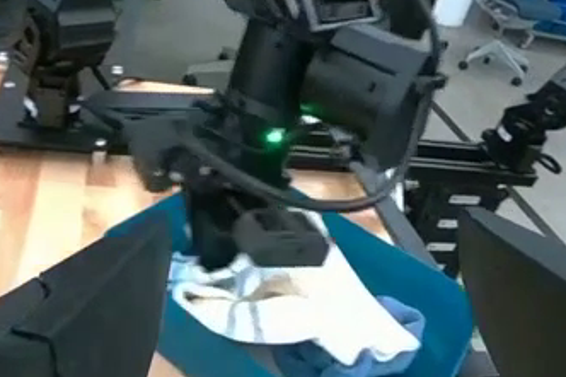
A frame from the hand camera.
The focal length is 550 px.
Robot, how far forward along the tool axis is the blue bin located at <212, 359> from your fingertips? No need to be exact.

206 millimetres

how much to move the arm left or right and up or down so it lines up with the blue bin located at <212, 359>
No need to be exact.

51 millimetres to the left, then 213 millimetres down

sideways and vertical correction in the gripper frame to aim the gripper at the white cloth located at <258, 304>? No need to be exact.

20 millimetres to the left, then 176 millimetres down

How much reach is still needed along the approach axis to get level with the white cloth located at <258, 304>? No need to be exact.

217 millimetres

